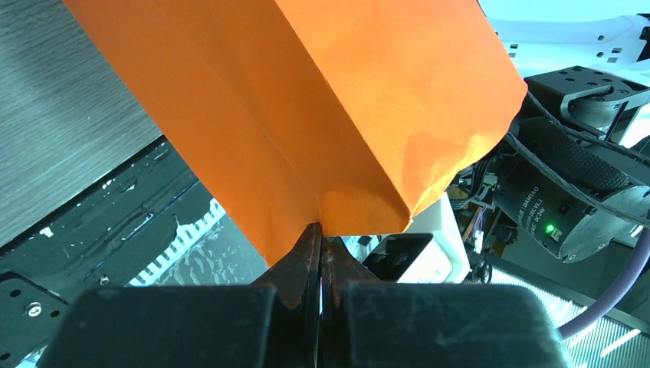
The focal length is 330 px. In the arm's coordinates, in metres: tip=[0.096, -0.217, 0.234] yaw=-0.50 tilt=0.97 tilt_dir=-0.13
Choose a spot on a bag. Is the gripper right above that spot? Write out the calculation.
Bag: at (326, 103)
Spot straight below the gripper: (94, 119)
Offset right in the picture ≈ -0.009 m (as if seen from straight overhead; perspective puts the point's pixel right of the landing spot)
Offset up in the picture ≈ 0.060 m
Picture right, in the arm's axes = (cos(yaw), sin(yaw)) = (cos(-0.50), sin(-0.50)) = (0.878, -0.479)
Picture up, in the arm's axes = (-sin(yaw), cos(yaw)) = (0.479, 0.878)
Move = offset right × picture right + offset up × picture up = -0.009 × (0.878, -0.479) + 0.060 × (0.479, 0.878) = (0.021, 0.057) m
New position = tip + move = (0.096, -0.217) + (0.021, 0.057) = (0.117, -0.160) m
Distance to move = √(0.021² + 0.057²) = 0.061 m
Lined up (within 0.02 m)? 0.061 ≥ 0.02, so no
